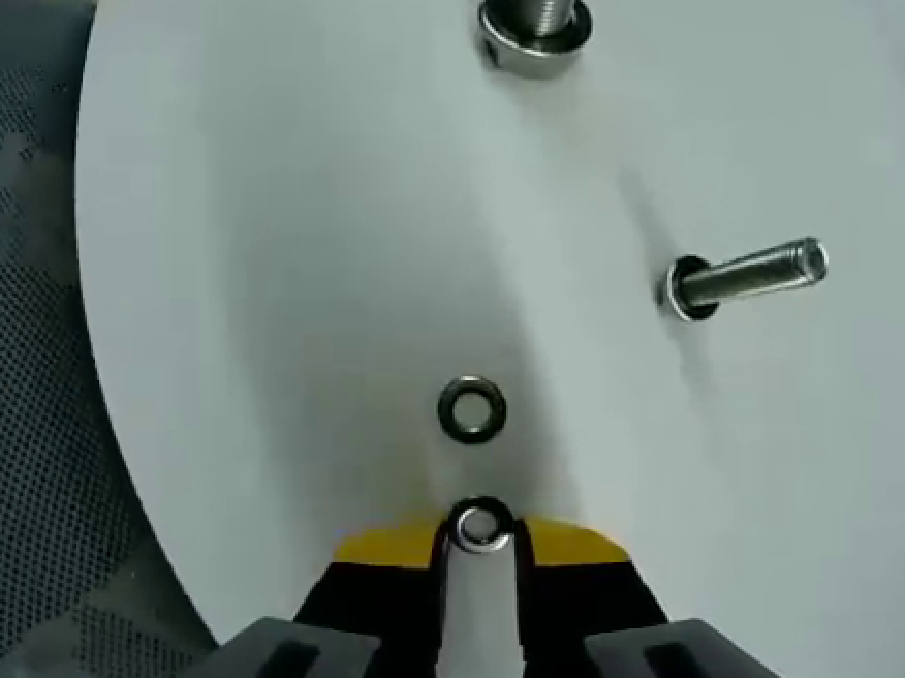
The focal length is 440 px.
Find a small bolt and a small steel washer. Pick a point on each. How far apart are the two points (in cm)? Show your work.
Small bolt: pixel (536, 21), depth ~ 10.4 cm
Small steel washer: pixel (461, 387), depth ~ 12.2 cm
Difference in the image plane ~ 10.9 cm
Depth difference = 12.2 - 10.4 = 1.8 cm
Straight-line distance = sqrt(difference in the image plane**2 + depth difference**2) = sqrt(10.9**2 + 1.8**2) = 11.0 cm
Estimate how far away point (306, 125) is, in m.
0.125
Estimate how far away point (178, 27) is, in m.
0.128
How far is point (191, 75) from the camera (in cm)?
12.6
